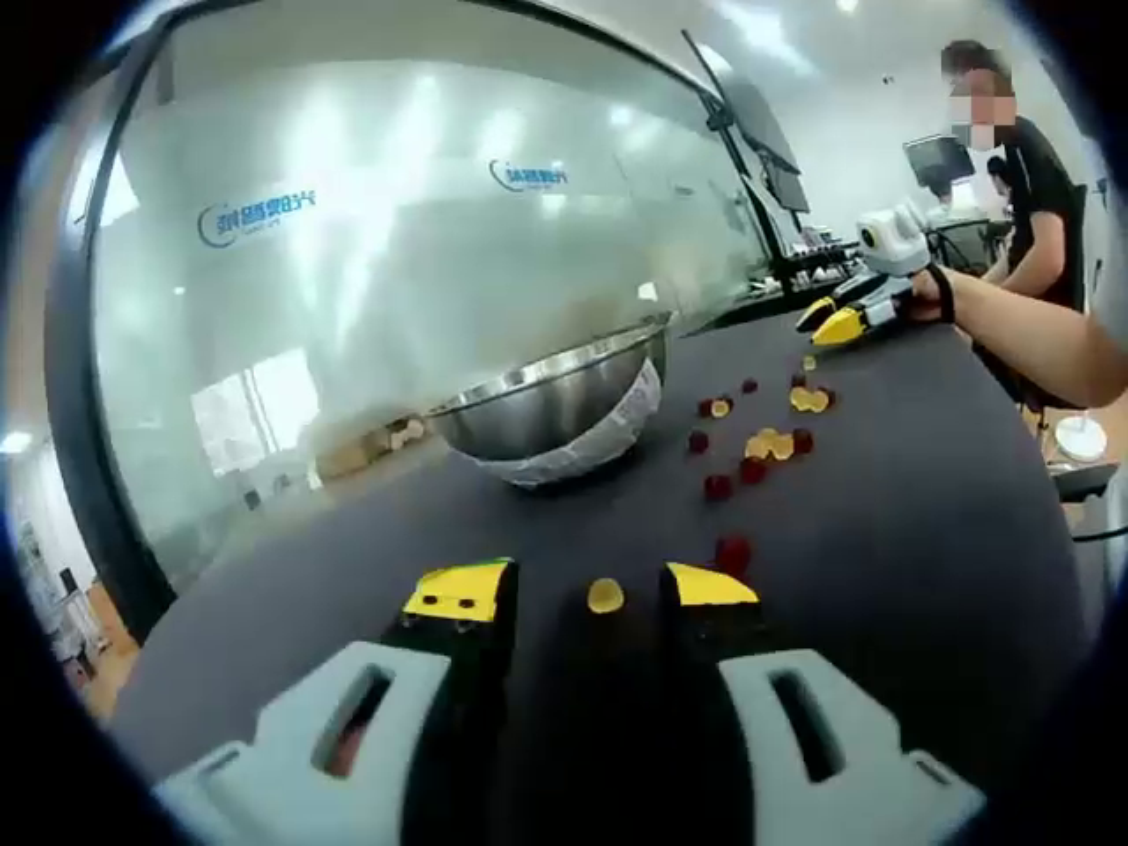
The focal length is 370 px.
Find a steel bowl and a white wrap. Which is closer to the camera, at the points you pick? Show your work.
Steel bowl: pixel (557, 393), depth ≈ 21.8 cm
White wrap: pixel (598, 448), depth ≈ 24.6 cm
Comparison: 21.8 < 24.6
Answer: steel bowl
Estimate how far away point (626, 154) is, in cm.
111.9
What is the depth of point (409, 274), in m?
0.613
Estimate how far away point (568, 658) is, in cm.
11.4
